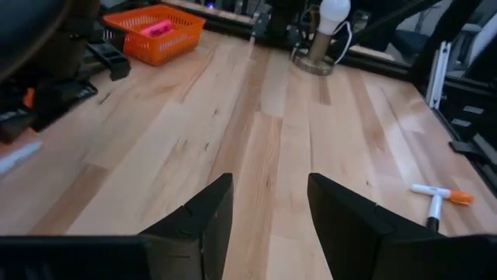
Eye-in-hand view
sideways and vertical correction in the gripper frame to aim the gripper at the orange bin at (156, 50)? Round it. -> left by 7 in / up by 2 in
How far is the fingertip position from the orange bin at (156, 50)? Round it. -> ~15 in
